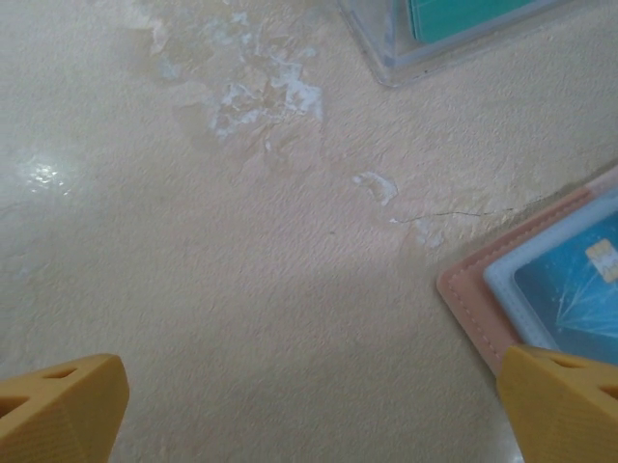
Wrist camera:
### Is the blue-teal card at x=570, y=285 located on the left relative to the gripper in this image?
no

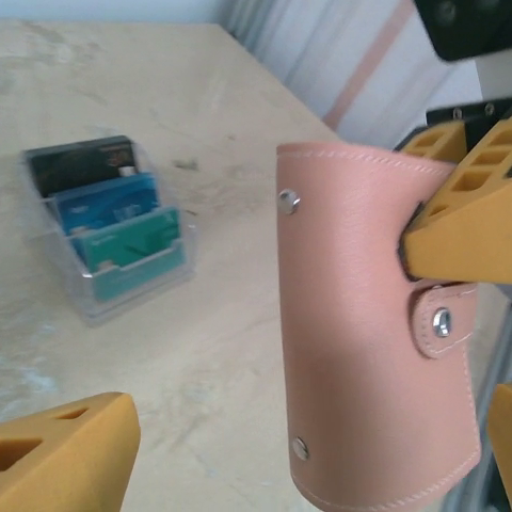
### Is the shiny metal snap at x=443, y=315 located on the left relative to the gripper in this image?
no

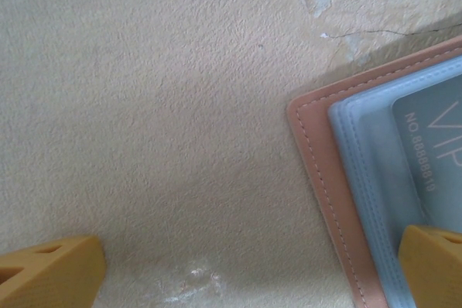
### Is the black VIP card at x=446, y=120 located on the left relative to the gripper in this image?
no

